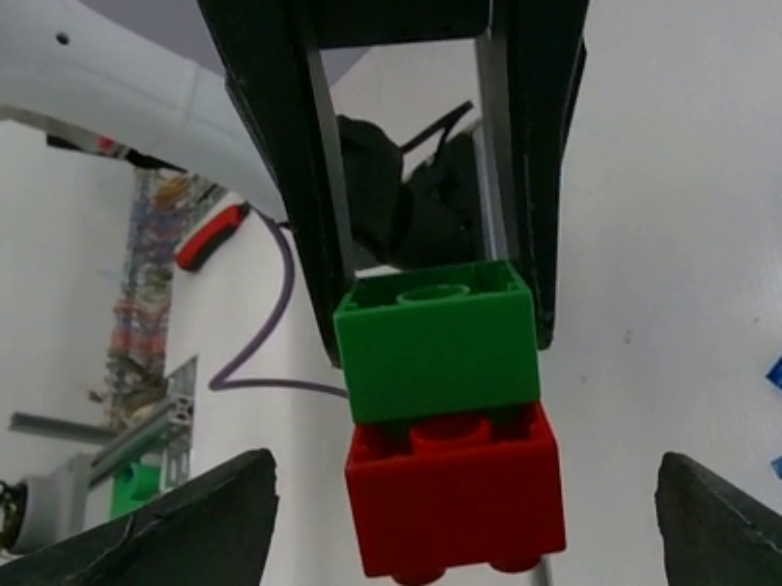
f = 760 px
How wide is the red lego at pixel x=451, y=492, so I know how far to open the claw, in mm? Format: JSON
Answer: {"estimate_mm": 31}
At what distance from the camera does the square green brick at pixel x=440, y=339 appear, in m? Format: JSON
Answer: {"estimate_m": 0.122}
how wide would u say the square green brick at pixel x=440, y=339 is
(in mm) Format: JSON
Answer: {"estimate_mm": 31}
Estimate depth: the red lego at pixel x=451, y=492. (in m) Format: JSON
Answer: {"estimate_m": 0.115}
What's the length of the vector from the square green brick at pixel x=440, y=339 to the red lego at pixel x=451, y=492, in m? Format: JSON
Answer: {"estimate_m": 0.024}
